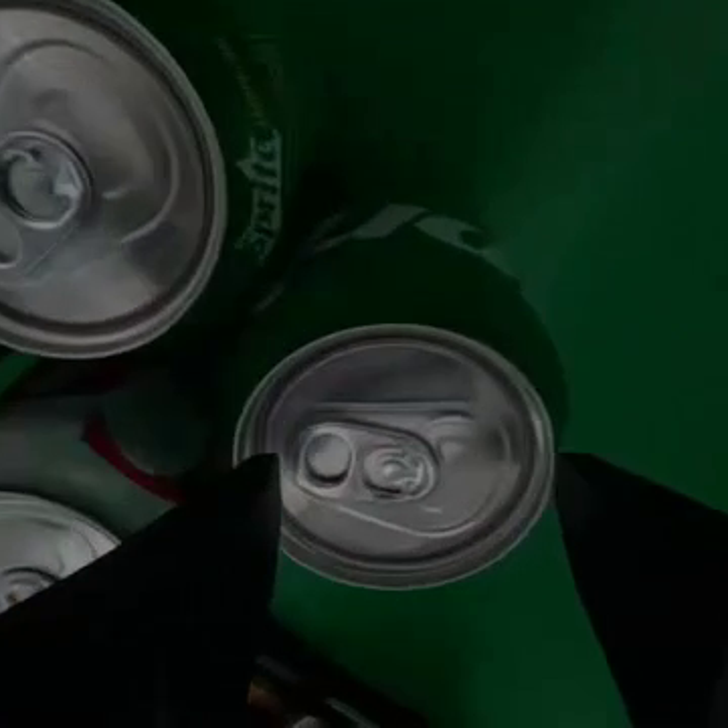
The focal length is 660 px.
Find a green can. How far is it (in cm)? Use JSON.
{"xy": [395, 387], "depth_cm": 10.7}
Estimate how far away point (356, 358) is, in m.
0.106
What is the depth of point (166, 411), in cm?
14.4
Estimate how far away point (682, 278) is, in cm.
22.5
